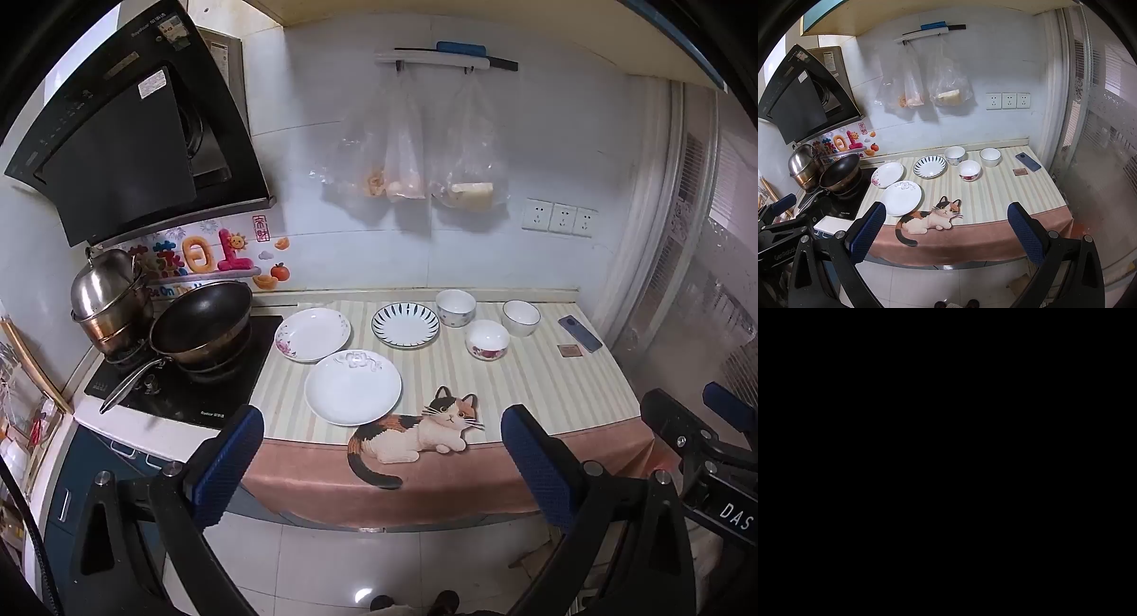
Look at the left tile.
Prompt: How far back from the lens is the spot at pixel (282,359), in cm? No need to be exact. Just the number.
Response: 73

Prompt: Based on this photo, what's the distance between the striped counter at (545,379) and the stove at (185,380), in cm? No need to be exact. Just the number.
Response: 94

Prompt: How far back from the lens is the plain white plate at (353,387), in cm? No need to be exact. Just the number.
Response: 65

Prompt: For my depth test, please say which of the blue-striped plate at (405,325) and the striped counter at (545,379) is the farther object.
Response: blue-striped plate

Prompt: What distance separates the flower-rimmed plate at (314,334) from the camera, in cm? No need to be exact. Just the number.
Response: 79

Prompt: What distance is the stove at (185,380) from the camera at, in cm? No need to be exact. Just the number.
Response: 64

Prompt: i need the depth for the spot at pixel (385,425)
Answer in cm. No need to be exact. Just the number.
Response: 57

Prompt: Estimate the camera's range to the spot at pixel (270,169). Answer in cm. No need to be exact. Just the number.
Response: 64

